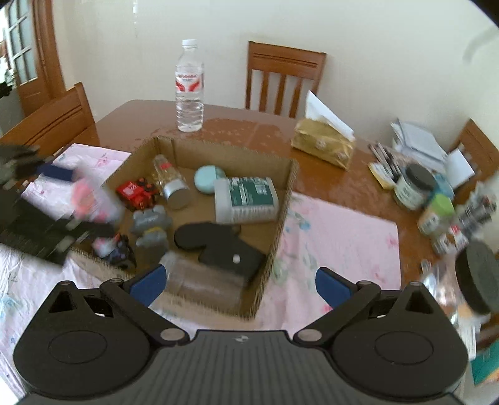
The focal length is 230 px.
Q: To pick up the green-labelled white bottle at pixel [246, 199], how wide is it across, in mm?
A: 83 mm.
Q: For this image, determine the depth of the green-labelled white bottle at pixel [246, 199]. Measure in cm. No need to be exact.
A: 30 cm.
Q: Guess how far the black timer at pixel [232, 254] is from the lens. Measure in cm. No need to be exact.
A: 27 cm.
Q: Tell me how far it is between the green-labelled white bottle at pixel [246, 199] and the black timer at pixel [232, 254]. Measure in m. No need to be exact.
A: 0.07 m.
